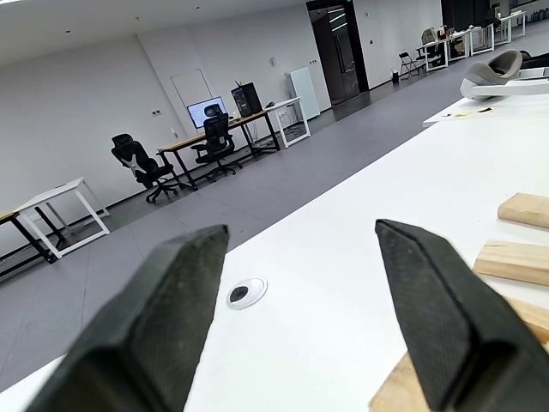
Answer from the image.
Find the depth of point column 522, row 368.
Options: 0.03 m | 0.04 m
Answer:
0.04 m
Find the depth of point column 72, row 354.
Options: 0.05 m | 0.02 m
Answer:
0.05 m
Find the depth of point column 156, row 259.
Options: 0.02 m | 0.04 m | 0.13 m | 0.07 m
Answer:
0.07 m
Find the depth of point column 261, row 365.
Options: 0.06 m | 0.12 m | 0.54 m | 0.26 m
Answer:
0.26 m
Find the depth of point column 489, row 378.
Options: 0.05 m | 0.16 m | 0.29 m | 0.09 m
Answer:
0.05 m
